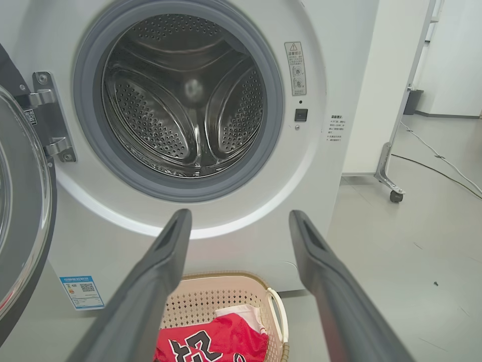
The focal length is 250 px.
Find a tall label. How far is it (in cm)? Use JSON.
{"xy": [294, 68], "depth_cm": 37.2}
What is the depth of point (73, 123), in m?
0.382
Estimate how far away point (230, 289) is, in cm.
52.4
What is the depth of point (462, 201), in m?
1.083
